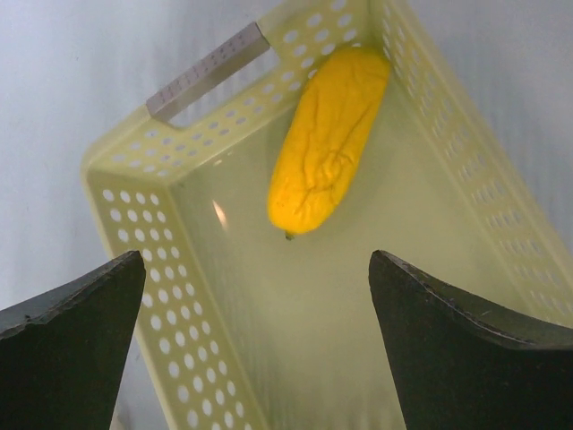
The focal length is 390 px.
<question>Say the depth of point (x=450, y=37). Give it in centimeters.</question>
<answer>Its depth is about 25.5 cm.</answer>
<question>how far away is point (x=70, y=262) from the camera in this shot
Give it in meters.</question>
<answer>I'd estimate 0.341 m.</answer>
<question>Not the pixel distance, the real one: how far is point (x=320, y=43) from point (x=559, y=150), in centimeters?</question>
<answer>Approximately 15.1 cm.</answer>
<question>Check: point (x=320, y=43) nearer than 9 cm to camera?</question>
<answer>no</answer>
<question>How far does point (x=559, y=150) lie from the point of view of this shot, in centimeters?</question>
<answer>23.3 cm, roughly.</answer>
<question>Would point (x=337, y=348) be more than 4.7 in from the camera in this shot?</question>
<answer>yes</answer>
